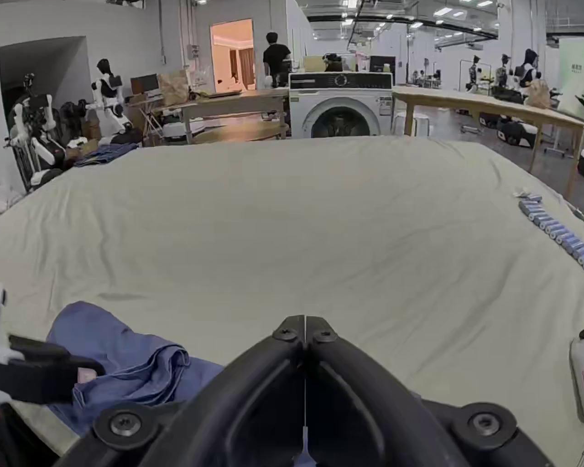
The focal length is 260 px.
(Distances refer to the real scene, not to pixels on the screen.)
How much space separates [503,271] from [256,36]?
21.542ft

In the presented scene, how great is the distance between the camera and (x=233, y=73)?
18.825ft

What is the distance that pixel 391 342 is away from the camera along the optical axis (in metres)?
0.26

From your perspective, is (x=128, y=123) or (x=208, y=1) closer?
(x=128, y=123)

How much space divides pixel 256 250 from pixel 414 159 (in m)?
0.59

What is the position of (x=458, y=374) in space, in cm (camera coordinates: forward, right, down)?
(21.2, 17.1, 15.4)

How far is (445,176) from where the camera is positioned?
2.004 ft

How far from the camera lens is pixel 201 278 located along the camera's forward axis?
0.37 m

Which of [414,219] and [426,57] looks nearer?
[414,219]

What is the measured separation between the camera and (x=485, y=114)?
142.46 inches

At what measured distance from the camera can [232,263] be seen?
1.294 ft

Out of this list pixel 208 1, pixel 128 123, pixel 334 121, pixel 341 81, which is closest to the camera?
pixel 341 81

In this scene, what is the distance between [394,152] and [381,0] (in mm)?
7922

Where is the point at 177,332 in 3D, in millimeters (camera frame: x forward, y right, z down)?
(289, -141, 124)

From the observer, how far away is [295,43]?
544.2 centimetres

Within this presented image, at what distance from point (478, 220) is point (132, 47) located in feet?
20.96

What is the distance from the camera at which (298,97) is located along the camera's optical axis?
4.263 ft

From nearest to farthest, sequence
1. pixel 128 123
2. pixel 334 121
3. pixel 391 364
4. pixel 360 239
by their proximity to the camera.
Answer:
1. pixel 391 364
2. pixel 360 239
3. pixel 334 121
4. pixel 128 123

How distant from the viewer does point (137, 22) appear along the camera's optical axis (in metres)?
3.69

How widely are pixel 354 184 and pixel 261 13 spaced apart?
6.32 m

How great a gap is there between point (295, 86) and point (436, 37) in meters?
7.16

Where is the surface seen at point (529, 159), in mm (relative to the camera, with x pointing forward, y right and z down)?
(2264, 3016, -842)

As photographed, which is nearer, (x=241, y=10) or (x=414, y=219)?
(x=414, y=219)
